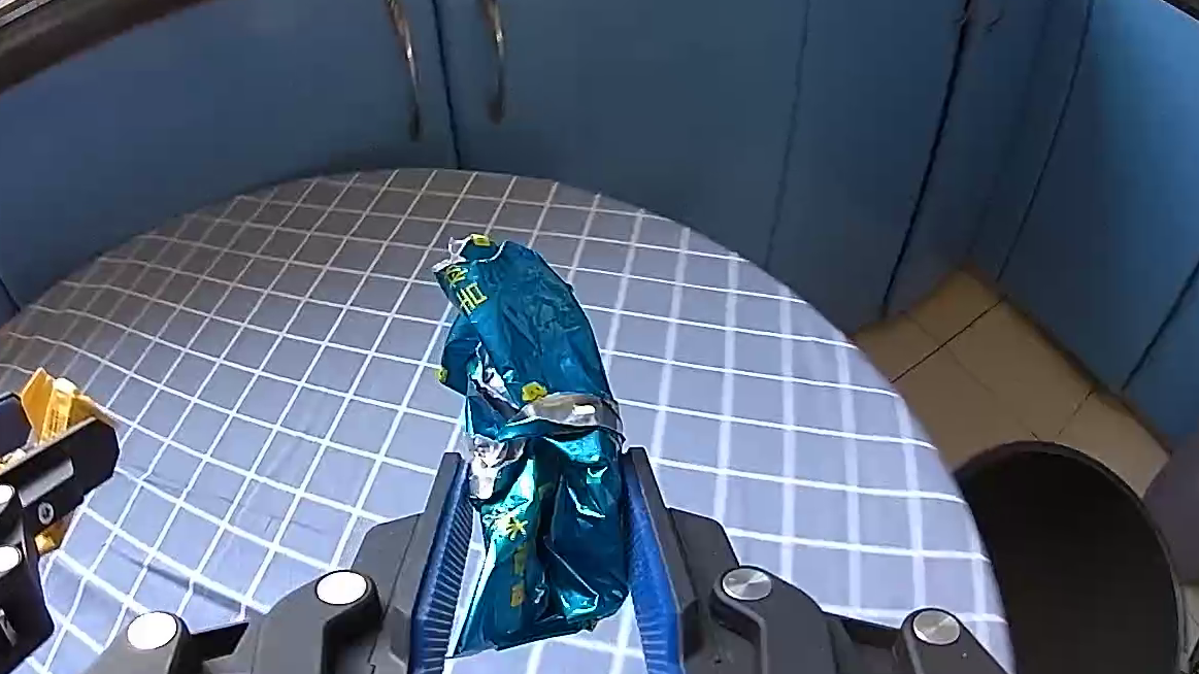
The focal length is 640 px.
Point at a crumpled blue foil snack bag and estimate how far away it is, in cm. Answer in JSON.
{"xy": [534, 433], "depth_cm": 11.0}
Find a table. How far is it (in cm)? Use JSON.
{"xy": [235, 330], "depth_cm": 30.6}
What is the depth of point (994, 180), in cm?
100.6
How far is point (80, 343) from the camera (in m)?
0.306
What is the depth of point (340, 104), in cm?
41.0
